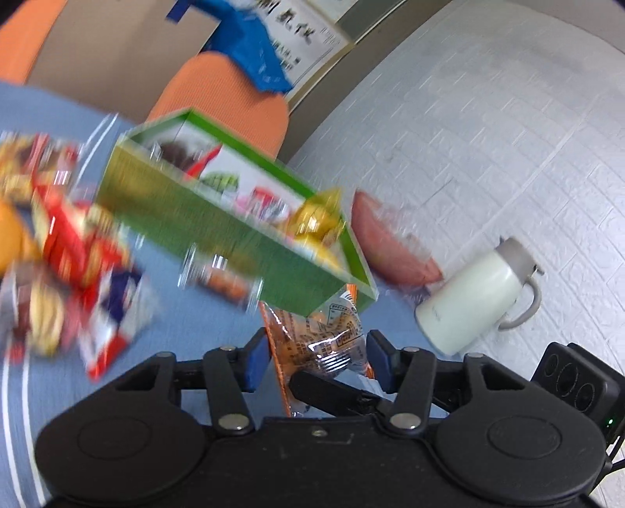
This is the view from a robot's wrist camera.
distance from camera to the spot at column 461, row 129: 66.3cm
the spot at column 130, row 163–the spot at column 223, row 143 distance: 20.4cm
the spot at column 495, row 120 observed depth: 59.6cm
